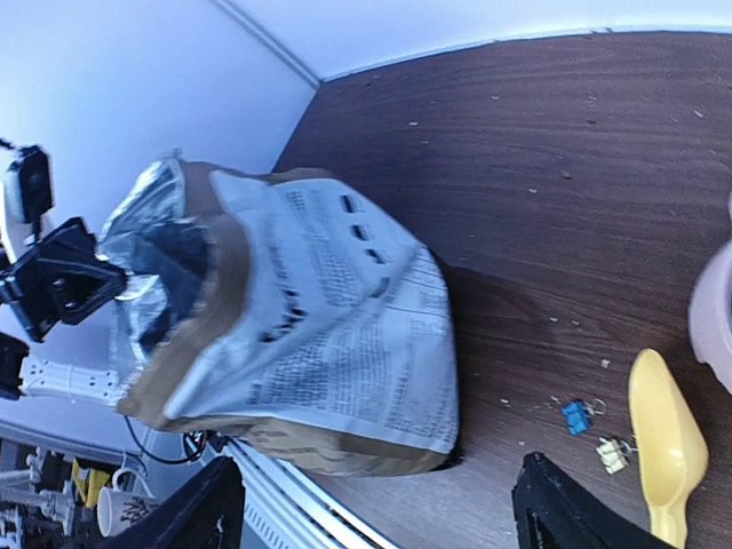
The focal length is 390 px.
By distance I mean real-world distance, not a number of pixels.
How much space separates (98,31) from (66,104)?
0.528ft

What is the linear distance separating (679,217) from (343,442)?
35.6 cm

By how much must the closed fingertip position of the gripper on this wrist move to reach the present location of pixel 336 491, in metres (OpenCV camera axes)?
(-0.043, 0.203, 0.314)

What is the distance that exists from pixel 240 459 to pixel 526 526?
549 mm

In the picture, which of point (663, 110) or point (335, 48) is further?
point (335, 48)

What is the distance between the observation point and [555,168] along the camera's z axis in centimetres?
39.8

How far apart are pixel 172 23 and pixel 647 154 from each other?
0.875m

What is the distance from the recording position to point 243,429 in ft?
0.729

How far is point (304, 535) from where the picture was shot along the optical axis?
0.400 m

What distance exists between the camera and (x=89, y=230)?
605mm

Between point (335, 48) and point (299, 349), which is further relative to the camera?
point (335, 48)

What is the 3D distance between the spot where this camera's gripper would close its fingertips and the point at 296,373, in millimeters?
138

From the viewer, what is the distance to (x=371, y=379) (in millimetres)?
251

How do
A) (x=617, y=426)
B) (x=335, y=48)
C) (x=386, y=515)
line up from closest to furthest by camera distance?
1. (x=617, y=426)
2. (x=386, y=515)
3. (x=335, y=48)

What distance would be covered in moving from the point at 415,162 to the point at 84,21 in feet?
2.302

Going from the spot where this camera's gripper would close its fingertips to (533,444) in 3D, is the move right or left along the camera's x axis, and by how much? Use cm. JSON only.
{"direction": "right", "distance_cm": 14.3}

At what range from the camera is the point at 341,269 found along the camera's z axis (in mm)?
251

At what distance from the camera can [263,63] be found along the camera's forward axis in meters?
0.804

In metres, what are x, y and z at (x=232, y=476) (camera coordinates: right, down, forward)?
(-0.037, 0.054, 0.088)

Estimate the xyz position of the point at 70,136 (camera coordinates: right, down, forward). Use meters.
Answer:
(-0.565, -0.253, 0.544)

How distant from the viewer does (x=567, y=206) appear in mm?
373

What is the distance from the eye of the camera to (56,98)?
1.654 ft

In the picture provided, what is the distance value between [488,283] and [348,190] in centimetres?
18.5

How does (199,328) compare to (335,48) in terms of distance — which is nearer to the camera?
(199,328)

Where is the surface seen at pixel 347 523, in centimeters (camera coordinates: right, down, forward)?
(-2.9, 29.0, 38.4)

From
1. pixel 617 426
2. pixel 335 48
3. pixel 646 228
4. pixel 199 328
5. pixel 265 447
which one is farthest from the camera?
pixel 335 48

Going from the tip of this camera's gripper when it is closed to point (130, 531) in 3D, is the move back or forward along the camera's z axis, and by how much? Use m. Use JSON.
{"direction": "back", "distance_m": 0.039}
